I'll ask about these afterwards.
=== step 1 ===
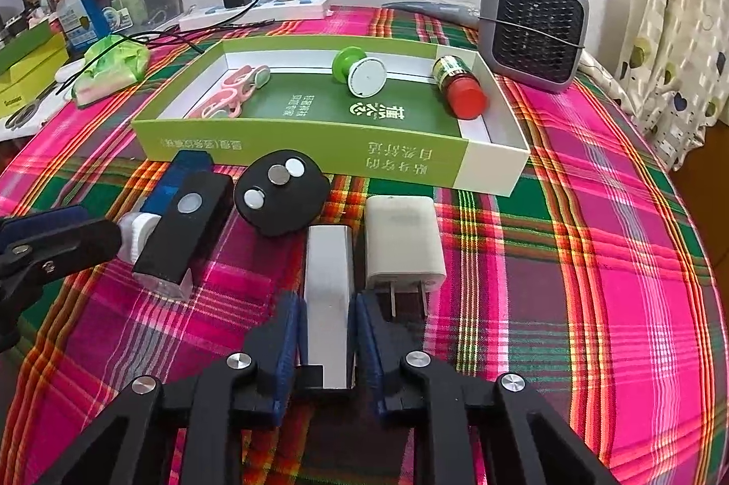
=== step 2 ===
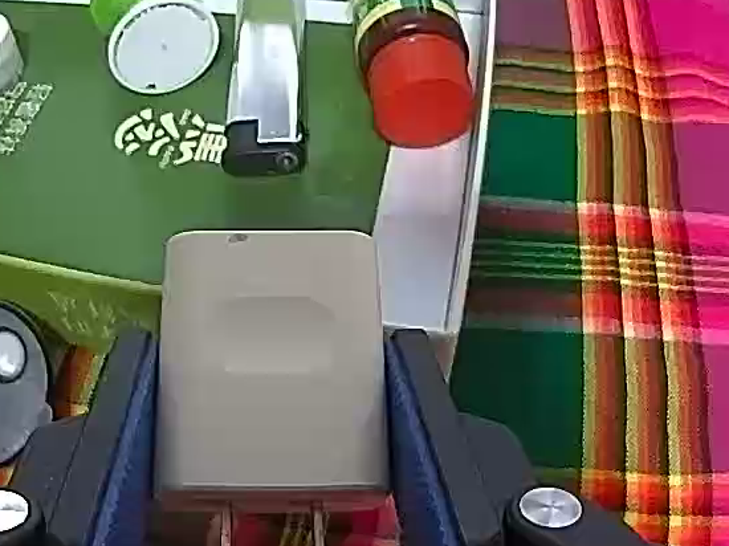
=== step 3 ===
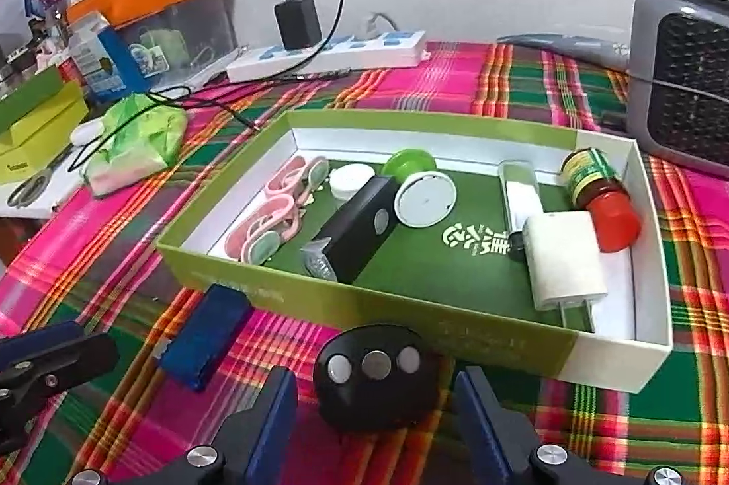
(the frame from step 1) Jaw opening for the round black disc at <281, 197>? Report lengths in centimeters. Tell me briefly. Close to 4.5 cm.
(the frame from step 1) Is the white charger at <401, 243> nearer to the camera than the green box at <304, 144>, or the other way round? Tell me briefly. The white charger is in front.
